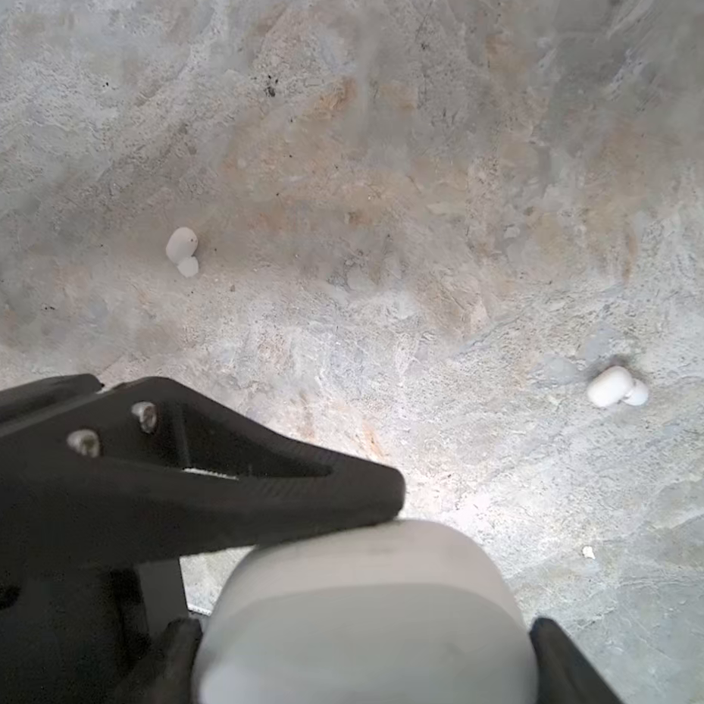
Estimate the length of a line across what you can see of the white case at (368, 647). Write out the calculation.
Real size ≈ 5.5 cm
Edge pixels: (199, 647), (532, 647)
Apparent size = 532 − 199 = 333 px
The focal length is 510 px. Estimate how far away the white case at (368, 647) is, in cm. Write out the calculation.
Distance = focal length × real size ÷ apparent size = 510 × 5.5 ÷ 333 = 8.4 cm
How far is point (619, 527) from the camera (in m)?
0.27
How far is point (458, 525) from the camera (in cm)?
29.4
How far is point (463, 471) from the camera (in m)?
0.29
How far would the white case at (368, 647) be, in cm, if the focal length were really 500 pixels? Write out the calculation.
Distance = focal length × real size ÷ apparent size = 500 × 5.5 ÷ 333 = 8.3 cm
